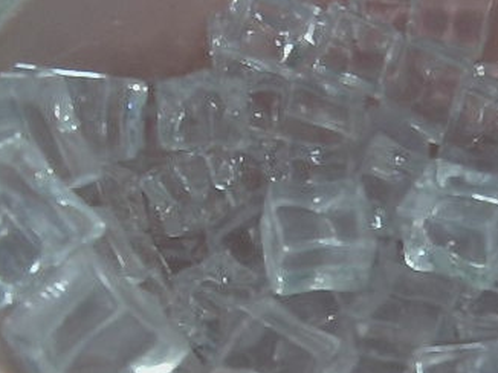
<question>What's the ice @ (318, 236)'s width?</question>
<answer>2.7 centimeters.</answer>
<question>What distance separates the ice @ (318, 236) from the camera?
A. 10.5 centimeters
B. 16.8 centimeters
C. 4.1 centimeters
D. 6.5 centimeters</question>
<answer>B</answer>
